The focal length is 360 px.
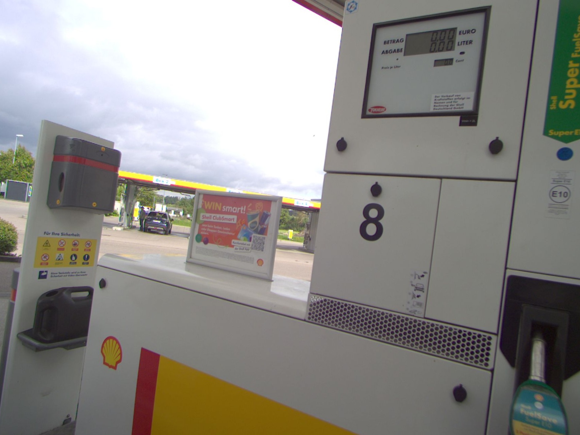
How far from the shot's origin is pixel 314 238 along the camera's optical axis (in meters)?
29.0

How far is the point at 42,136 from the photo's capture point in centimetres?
193

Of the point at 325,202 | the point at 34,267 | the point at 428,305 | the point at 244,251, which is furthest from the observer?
the point at 325,202

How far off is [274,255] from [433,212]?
36.5 feet

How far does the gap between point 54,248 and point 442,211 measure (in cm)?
2268

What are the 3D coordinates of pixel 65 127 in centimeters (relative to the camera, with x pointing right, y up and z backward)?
(-125, 48, -197)

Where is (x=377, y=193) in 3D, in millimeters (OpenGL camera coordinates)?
(8182, 2117, -33754)

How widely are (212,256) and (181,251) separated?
1.49 meters

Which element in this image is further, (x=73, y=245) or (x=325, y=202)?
(x=325, y=202)

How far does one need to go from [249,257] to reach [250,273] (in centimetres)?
520

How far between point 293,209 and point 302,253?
7484mm

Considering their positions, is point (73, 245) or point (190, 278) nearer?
point (190, 278)

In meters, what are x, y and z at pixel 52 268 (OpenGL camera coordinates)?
(-5.24, -1.08, -7.71)

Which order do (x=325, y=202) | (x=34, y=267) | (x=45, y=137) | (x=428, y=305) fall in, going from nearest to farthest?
1. (x=45, y=137)
2. (x=34, y=267)
3. (x=428, y=305)
4. (x=325, y=202)

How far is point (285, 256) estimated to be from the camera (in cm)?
2225

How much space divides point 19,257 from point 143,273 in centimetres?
364

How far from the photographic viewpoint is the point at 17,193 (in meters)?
43.3

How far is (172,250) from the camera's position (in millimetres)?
16273

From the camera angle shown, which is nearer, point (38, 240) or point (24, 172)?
point (38, 240)

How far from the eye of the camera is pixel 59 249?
1180cm

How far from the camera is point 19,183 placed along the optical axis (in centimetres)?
4332

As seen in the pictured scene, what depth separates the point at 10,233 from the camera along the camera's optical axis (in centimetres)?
802

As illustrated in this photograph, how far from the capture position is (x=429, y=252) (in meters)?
27.8
